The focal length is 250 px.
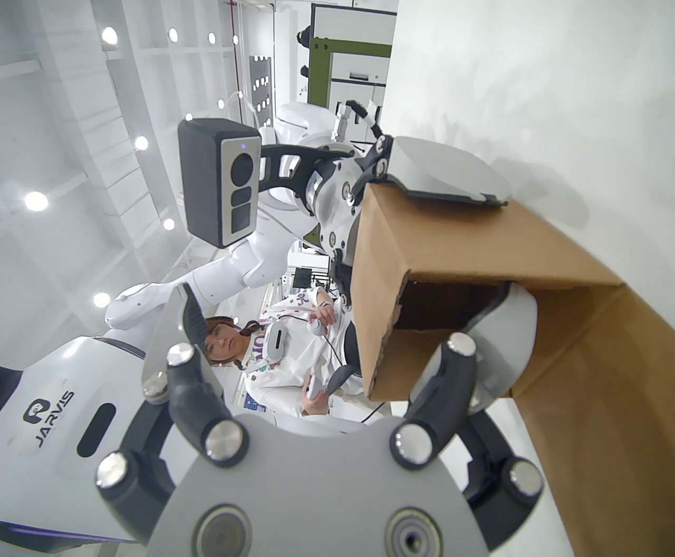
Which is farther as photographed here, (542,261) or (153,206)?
(153,206)

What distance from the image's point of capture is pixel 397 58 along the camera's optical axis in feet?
1.277

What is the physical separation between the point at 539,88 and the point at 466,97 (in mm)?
81

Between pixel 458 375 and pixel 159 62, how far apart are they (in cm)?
635.5

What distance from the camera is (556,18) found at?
0.100 meters

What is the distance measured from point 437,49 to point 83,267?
17.208 feet

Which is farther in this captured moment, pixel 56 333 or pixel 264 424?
pixel 56 333

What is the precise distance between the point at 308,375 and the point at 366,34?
62.78 inches

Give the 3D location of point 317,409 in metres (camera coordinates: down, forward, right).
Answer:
(0.502, 0.838, -0.044)

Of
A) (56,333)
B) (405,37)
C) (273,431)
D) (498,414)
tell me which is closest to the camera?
(273,431)

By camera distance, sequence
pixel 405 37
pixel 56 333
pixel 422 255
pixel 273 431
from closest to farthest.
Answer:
pixel 273 431 → pixel 422 255 → pixel 405 37 → pixel 56 333

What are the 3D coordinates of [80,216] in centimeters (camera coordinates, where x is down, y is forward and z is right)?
(-68.7, 361.9, -381.7)

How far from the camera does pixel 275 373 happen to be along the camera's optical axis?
3.098 ft

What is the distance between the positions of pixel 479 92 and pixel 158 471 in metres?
0.254

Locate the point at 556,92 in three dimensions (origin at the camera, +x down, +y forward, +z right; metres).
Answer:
(-0.078, 0.105, 0.104)

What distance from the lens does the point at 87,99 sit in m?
3.391

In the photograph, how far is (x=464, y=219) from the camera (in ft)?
0.347

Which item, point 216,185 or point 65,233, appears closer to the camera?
point 216,185

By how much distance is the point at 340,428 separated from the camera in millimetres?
500

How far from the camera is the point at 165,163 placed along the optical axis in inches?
185.51

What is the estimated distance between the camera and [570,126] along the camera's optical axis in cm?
9.8

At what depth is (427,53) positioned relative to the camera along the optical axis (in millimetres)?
264

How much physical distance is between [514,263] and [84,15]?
5.787 metres
